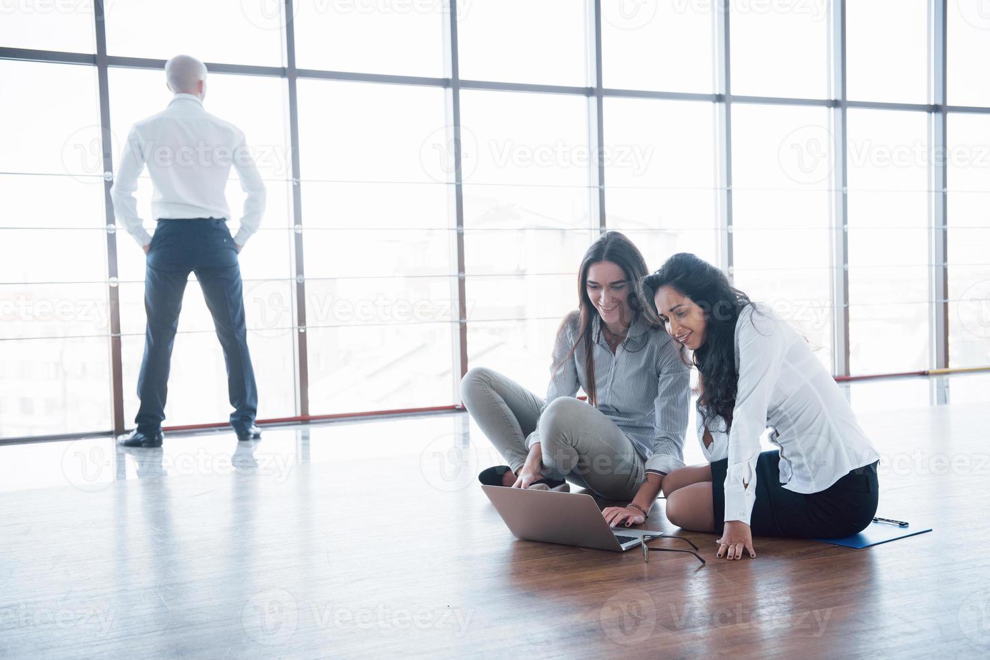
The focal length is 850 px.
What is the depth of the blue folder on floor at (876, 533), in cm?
183.0
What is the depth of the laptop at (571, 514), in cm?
177.2
